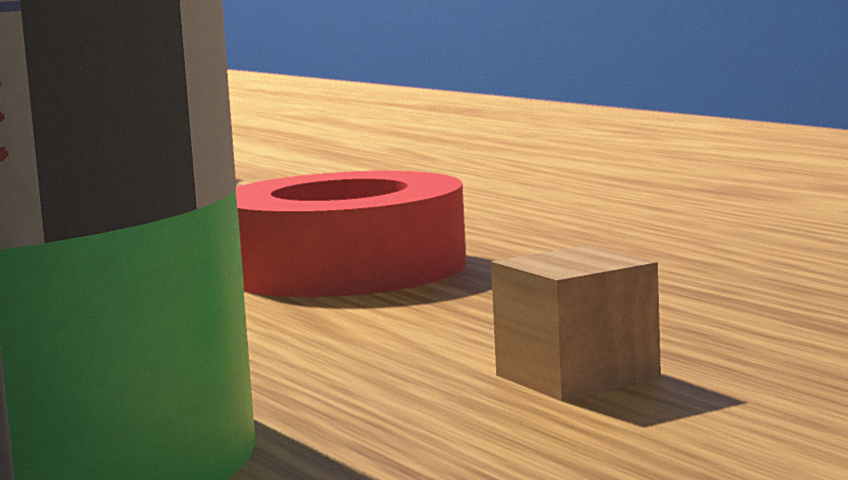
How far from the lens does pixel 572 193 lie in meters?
0.462

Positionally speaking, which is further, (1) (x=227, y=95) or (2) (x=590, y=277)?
(2) (x=590, y=277)

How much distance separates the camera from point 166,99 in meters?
0.212

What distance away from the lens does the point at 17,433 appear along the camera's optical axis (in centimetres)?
20.1

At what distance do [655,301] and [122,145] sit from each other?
10.0cm

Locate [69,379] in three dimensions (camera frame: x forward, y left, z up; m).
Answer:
(0.204, 0.045, -0.018)

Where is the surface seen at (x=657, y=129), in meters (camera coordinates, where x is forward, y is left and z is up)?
(0.597, -0.088, 0.042)

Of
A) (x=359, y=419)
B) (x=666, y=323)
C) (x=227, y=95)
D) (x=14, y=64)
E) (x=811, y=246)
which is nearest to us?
(x=14, y=64)

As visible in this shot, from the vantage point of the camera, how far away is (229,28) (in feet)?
9.709

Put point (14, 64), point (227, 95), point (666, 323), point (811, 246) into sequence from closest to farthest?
point (14, 64), point (227, 95), point (666, 323), point (811, 246)

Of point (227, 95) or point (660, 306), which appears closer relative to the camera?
point (227, 95)

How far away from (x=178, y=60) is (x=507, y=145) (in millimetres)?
367

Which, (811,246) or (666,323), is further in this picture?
(811,246)

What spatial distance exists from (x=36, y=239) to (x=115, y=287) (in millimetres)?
13

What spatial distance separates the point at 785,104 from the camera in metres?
2.940

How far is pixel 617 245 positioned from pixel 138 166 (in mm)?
194

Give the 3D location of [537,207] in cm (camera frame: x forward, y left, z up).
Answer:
(44.2, -3.2, 0.9)

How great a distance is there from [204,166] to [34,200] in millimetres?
30

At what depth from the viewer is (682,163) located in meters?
0.509

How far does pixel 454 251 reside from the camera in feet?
1.178

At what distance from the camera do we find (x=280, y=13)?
295.0 cm

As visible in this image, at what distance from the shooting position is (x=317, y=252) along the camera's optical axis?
0.343 meters
